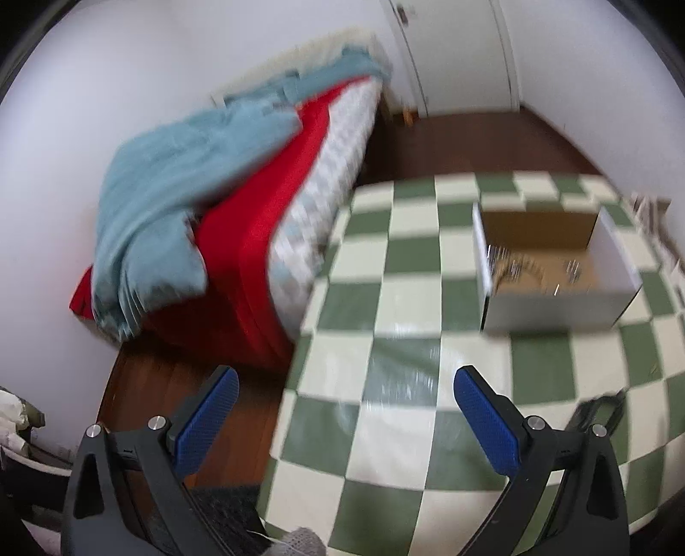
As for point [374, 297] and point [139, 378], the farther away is point [139, 378].
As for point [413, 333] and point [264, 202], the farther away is point [264, 202].
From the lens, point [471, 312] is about 26.3 centimeters away.
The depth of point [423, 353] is 25.6 centimeters.
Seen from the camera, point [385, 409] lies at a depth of 23.4 centimeters.
